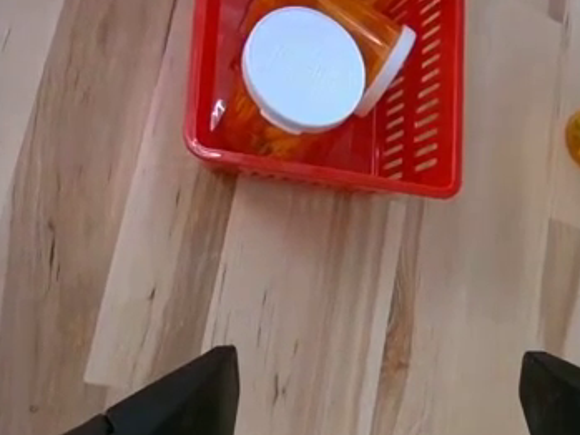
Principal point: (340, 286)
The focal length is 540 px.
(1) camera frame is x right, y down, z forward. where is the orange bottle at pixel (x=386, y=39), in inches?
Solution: [0.8, -4.2, 9.2]
